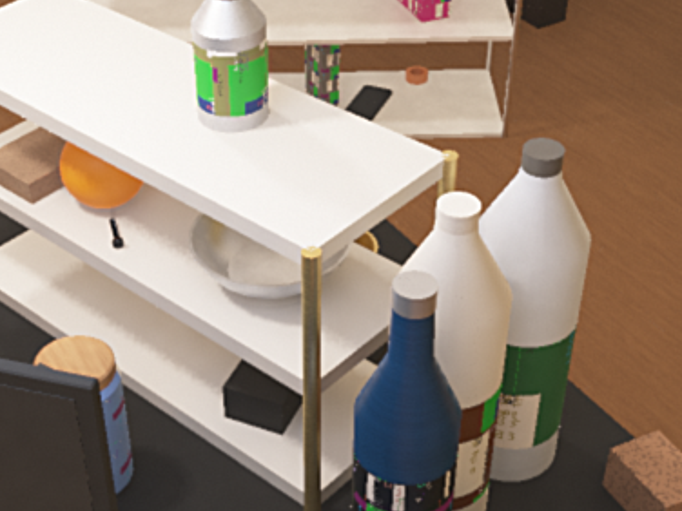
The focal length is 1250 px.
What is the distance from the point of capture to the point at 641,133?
8.790ft

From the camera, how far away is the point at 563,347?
1009 millimetres

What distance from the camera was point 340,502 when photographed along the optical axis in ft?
3.493

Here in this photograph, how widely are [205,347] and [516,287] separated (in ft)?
1.173

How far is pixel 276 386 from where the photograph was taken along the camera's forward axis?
1.097m

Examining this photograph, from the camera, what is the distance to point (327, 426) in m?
1.113

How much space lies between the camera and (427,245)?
896 millimetres

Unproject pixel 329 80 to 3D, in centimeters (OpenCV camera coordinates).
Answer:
(-2.6, -37.6, 269.4)

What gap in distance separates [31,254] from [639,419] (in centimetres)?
109.0

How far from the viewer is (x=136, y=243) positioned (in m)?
1.109

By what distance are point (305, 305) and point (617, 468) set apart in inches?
12.88

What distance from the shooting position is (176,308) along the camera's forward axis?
1046 mm

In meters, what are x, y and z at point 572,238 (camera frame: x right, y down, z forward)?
(0.172, -0.013, 0.952)
